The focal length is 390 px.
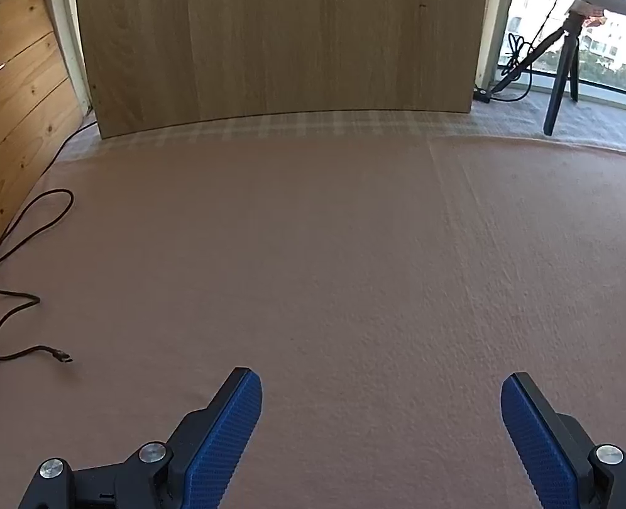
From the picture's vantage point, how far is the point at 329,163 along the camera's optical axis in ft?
1.392

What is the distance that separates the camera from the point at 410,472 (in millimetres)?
211

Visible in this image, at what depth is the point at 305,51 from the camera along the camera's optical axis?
17.77 inches

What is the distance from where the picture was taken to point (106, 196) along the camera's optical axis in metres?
0.421

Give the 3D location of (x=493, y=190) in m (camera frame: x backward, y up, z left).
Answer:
(-0.380, 0.070, -0.191)

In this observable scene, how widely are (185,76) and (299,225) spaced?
0.292m

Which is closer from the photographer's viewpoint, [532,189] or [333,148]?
[532,189]

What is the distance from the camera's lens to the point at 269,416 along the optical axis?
0.804 feet

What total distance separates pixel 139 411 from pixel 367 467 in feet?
0.553

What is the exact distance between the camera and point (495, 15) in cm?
44.8

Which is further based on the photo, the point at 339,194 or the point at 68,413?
the point at 339,194

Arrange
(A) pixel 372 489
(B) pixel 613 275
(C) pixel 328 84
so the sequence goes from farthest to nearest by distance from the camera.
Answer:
(C) pixel 328 84
(B) pixel 613 275
(A) pixel 372 489

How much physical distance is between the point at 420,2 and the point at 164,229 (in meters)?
0.402

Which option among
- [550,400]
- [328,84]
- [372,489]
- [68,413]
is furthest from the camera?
[328,84]

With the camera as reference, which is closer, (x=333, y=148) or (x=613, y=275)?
(x=613, y=275)

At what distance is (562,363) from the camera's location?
0.245 meters

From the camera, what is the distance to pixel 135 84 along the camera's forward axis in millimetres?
471

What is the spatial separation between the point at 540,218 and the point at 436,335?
0.616ft

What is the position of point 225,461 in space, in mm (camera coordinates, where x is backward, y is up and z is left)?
(-83, -49, 23)

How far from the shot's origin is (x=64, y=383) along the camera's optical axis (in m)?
0.266

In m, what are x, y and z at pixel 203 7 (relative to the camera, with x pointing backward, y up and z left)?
(-0.409, 0.310, 0.153)

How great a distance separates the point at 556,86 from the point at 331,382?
0.497 m

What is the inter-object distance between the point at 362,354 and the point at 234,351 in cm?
9.5
